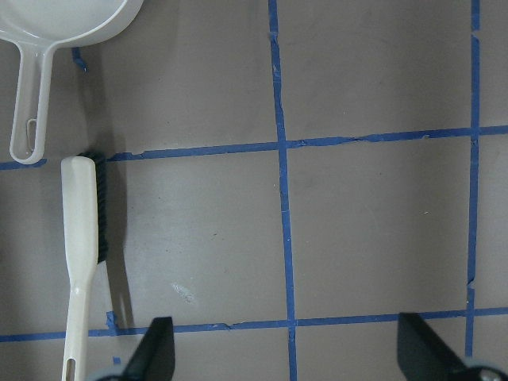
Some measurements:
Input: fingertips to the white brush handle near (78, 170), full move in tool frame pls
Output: Left 8.4 in, then up 2.0 in, then forward 10.3 in
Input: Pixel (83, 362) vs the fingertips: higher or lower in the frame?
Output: Lower
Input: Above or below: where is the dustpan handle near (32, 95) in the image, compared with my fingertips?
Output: Above
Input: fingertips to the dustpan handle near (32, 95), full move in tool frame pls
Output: Left 9.8 in, then up 5.2 in, then forward 9.7 in
